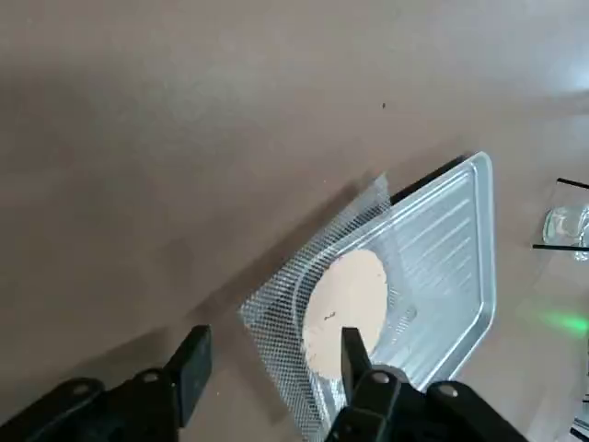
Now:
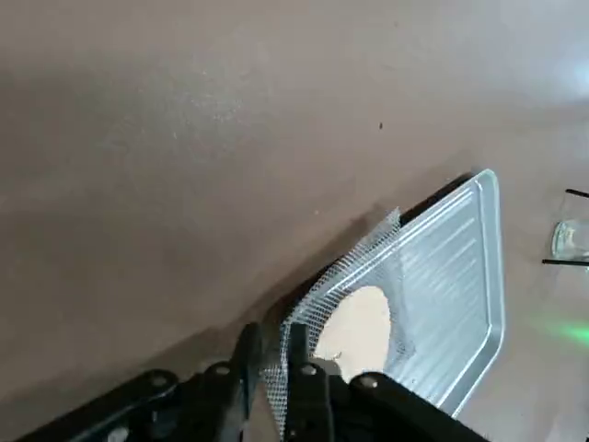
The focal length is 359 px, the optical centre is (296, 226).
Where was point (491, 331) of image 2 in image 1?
[483, 308]
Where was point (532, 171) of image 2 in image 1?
[525, 159]
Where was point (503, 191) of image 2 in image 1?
[497, 176]
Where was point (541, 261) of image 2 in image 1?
[532, 246]
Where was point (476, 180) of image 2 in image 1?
[471, 161]
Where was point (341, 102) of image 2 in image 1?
[346, 82]
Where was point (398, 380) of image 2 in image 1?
[393, 346]
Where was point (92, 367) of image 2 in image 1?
[125, 306]
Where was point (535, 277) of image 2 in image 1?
[526, 261]
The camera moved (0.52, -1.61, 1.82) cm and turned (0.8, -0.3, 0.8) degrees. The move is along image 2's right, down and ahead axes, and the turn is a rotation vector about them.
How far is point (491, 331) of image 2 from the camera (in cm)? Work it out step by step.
Match in image 1: (483, 308)
Lens distortion: small
With the camera's turn undone = (483, 308) rotated by (-0.8, 0.3, -0.8) degrees = (487, 311)
Shift in y = 311 - 331 = -20 px
Pixels from centre = 311 - 226 = 85 px
Depth = (focal length · move down - pixels from centre · move ahead) / shift = (359 · (-1.61) - 85 · 1.82) / (-20) = (-577.99 - 154.7) / (-20) = -732.69 / (-20) = 36.6 cm
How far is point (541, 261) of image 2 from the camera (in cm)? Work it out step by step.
Match in image 1: (532, 246)
Lens distortion: small
With the camera's turn undone = (532, 246) rotated by (-0.8, 0.3, -0.8) degrees = (535, 248)
Shift in y = 248 - 261 = -13 px
Pixels from centre = 248 - 226 = 22 px
Depth = (focal length · move down - pixels from centre · move ahead) / shift = (359 · (-1.61) - 22 · 1.82) / (-13) = (-577.99 - 40.04) / (-13) = -618.03 / (-13) = 47.5 cm
